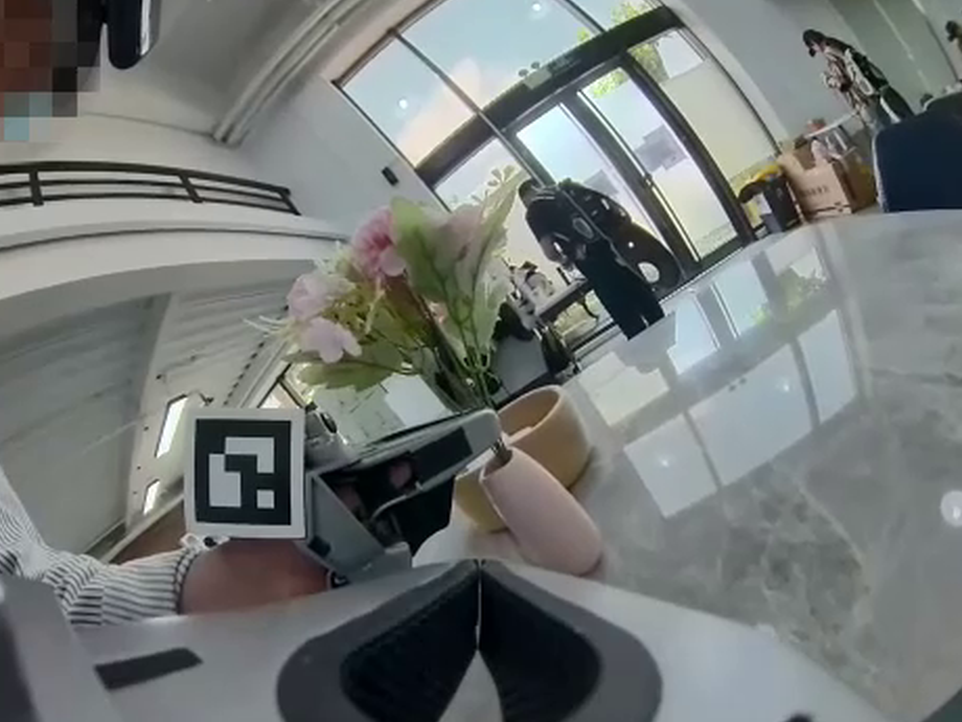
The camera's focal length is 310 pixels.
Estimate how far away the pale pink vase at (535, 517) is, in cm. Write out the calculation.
Physical size ≈ 5.9 cm
Edge pixels: (515, 538), (566, 488)
Apparent size = √((566 - 515)² + (538 - 488)²) = 71 px
Depth = focal length × physical size / apparent size = 310 × 5.9 / 71 = 25.8 cm
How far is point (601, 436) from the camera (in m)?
0.44
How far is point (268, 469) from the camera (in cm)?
12.8
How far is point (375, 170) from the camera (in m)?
2.90
